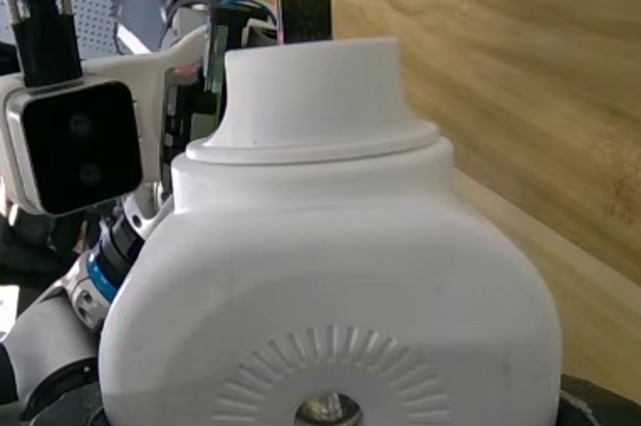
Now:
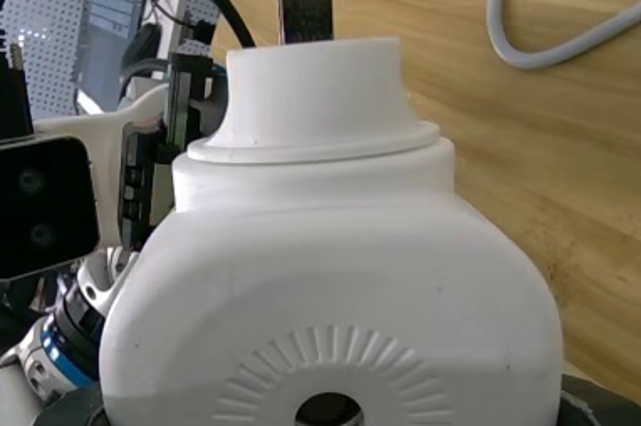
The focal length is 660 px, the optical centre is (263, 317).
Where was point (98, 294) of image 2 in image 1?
[143, 222]
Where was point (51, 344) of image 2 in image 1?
[98, 274]
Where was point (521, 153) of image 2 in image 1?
[588, 62]
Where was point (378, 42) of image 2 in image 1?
moved
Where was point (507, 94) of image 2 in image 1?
out of view
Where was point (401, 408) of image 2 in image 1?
moved
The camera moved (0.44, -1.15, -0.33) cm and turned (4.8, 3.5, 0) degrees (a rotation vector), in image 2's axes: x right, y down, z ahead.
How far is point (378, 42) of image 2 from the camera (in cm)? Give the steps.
Match in image 1: it moved, so can't triangulate
Depth ≈ 7.6 cm
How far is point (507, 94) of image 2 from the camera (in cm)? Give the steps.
Match in image 1: out of view, so can't triangulate
Depth ≈ 33.1 cm
